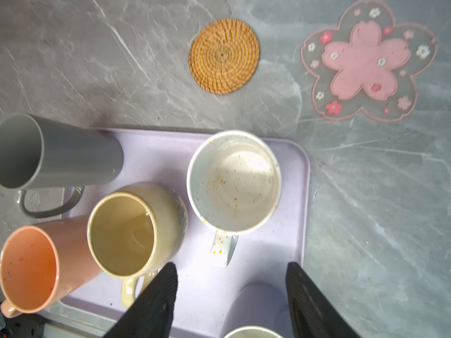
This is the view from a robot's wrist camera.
Lining the jaws up with the flower coaster at x=366, y=58 requires a translation of 174 mm right and 94 mm up.
In the end effector's own frame, reaching the rattan coaster at x=225, y=49 takes a move of 13 mm left, 105 mm up and 263 mm forward.
The TCP must translate sideways to align with the tray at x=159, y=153, by 115 mm left.
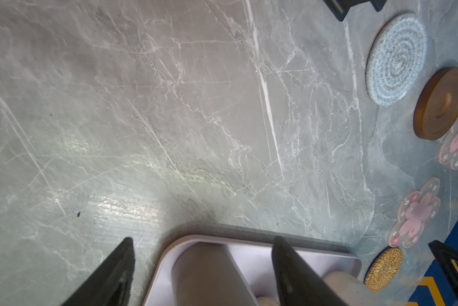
The TCP must translate sideways to align with the whole dark-brown wooden disc coaster at x=429, y=121, by 355 mm right.
